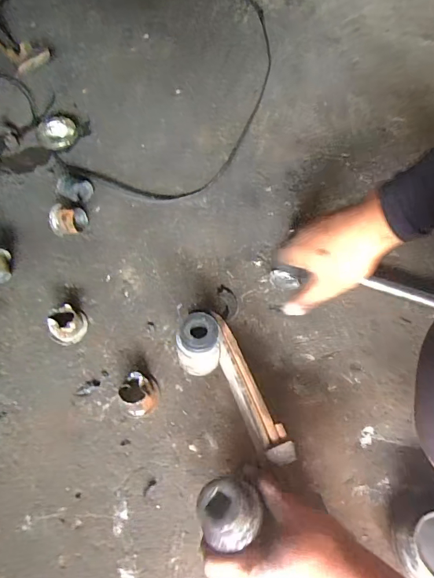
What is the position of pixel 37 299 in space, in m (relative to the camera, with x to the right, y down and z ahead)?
(-0.275, 0.016, 0.612)

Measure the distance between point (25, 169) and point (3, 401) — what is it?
1.505ft

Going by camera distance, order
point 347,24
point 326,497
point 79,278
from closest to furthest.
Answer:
point 326,497 < point 79,278 < point 347,24

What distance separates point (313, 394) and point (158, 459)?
21.8cm

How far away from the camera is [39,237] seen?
0.692m

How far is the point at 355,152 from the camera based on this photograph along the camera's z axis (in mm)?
776

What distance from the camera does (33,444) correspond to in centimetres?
51.1

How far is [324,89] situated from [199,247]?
0.490 m

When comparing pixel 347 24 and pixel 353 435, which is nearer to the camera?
pixel 353 435

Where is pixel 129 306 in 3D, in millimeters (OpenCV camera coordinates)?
(-134, 27, 613)

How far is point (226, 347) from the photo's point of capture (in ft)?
1.627

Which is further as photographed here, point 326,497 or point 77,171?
point 77,171

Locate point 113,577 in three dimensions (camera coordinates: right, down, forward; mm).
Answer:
(-113, 316, 436)

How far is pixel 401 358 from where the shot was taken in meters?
0.557

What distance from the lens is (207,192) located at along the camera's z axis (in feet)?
2.394

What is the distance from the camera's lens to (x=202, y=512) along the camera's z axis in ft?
1.198

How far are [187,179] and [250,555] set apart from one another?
59.4 centimetres

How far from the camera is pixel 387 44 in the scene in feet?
3.176

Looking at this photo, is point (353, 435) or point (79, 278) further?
point (79, 278)

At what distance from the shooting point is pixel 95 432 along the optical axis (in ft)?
1.692

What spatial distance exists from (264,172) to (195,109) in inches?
8.79

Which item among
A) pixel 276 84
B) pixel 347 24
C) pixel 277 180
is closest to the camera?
pixel 277 180

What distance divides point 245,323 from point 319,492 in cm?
23.8
